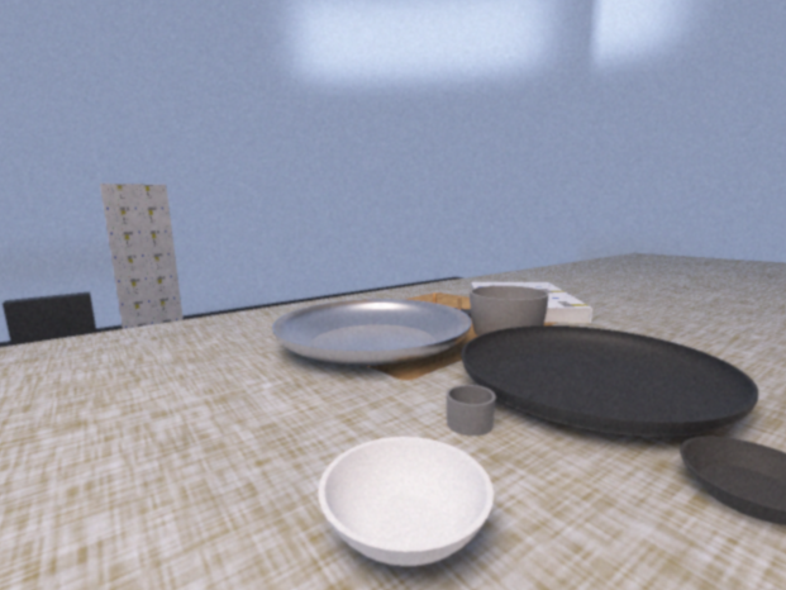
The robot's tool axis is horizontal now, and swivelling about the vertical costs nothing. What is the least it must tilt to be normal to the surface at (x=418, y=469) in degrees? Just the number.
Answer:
40
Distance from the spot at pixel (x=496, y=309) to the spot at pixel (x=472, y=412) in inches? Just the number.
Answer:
9.6
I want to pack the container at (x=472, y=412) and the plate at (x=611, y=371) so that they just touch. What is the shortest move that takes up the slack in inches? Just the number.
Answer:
0.3
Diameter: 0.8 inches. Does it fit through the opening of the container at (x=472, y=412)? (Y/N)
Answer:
Y
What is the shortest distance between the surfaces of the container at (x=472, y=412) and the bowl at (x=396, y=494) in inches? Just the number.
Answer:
2.4
